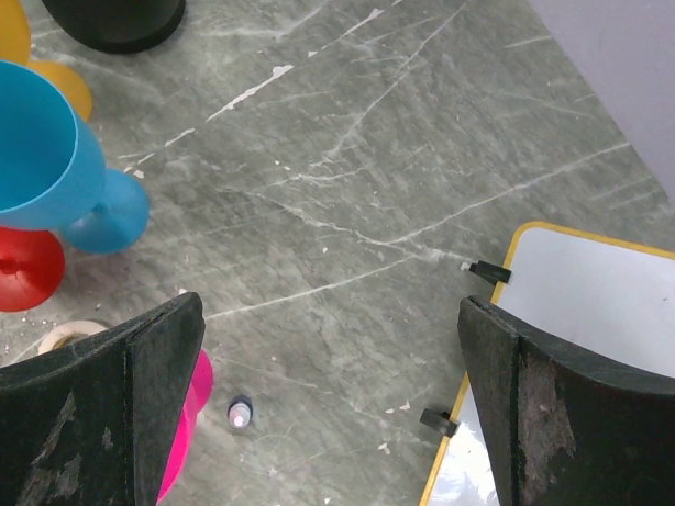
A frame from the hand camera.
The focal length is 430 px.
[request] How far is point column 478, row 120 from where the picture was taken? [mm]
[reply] 447
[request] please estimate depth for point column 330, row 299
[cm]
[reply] 40.1
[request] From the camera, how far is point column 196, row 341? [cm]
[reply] 14.2
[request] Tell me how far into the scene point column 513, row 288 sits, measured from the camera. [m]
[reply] 0.396
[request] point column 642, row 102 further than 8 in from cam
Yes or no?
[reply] Yes.
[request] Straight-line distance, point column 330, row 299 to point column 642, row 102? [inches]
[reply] 15.2
